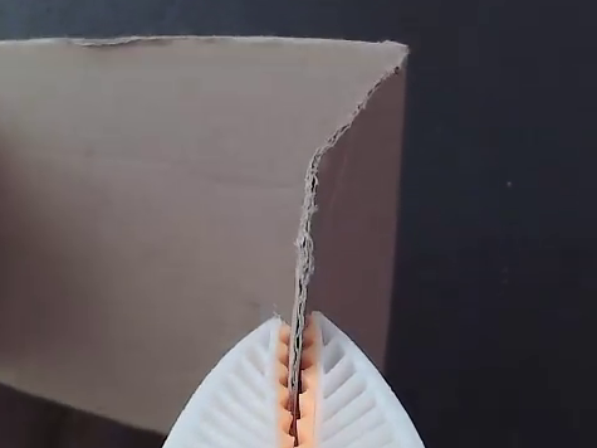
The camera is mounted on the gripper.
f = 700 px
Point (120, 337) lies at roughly 21.8 cm from the camera.
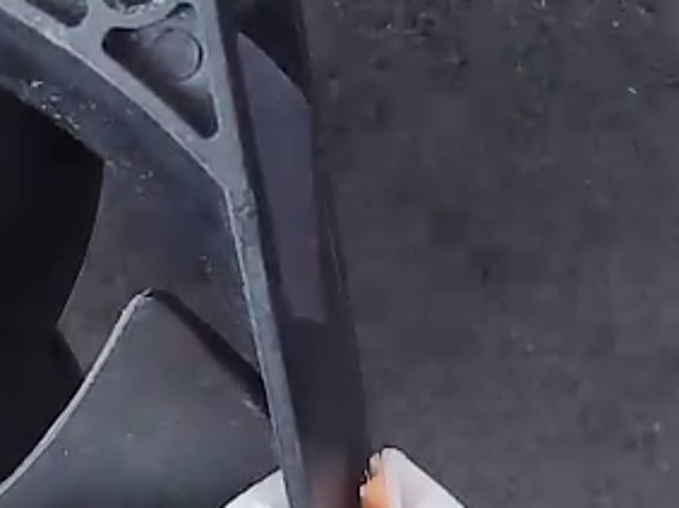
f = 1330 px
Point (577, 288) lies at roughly 16.7 cm from the camera.
